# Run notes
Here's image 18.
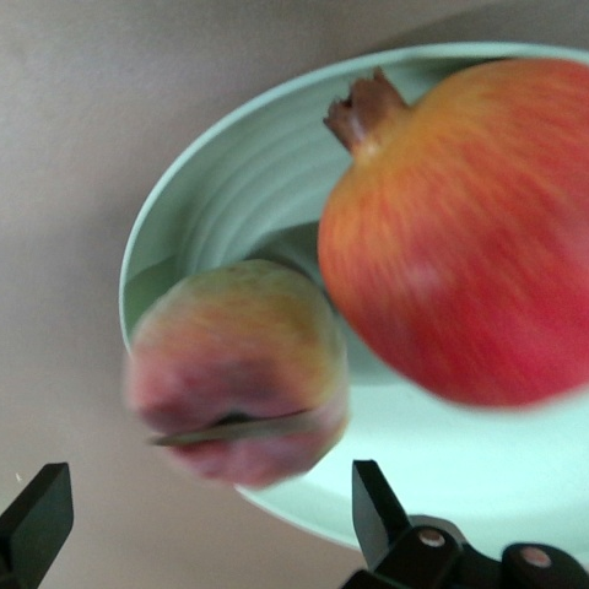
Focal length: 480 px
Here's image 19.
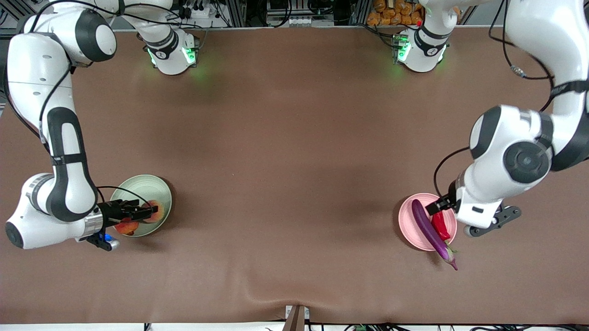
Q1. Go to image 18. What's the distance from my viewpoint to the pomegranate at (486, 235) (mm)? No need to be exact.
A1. 96 mm

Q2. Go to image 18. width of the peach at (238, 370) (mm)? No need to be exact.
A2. 79 mm

